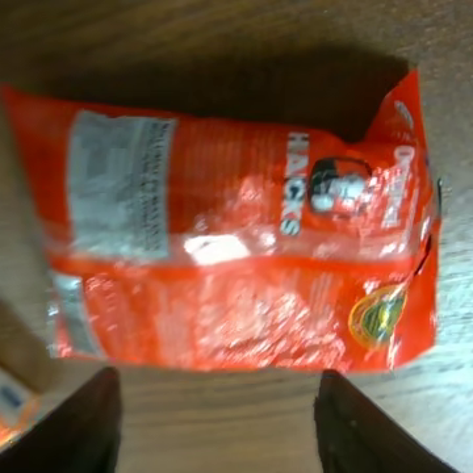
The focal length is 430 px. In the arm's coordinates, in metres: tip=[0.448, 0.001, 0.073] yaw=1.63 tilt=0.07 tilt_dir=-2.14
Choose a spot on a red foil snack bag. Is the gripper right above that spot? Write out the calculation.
Red foil snack bag: at (239, 234)
Where the gripper would land: (225, 288)
Error right in the image ≈ 0.004 m
Error up in the image ≈ 0.020 m
Image right, in the arm's axes = (cos(yaw), sin(yaw)) = (cos(1.63), sin(1.63)) = (-0.059, 0.998)
Image up, in the arm's axes = (-sin(yaw), cos(yaw)) = (-0.998, -0.059)
Move = error right × image right + error up × image up = 0.004 × (-0.059, 0.998) + 0.020 × (-0.998, -0.059) = (-0.020, 0.003) m
Target = tip + move = (0.448, 0.001) + (-0.020, 0.003) = (0.428, 0.004) m
Length of the move = √((-0.020)² + 0.003²) = 0.02022 m
Lined up (within 0.02 m)? 0.02022 ≥ 0.02, so no
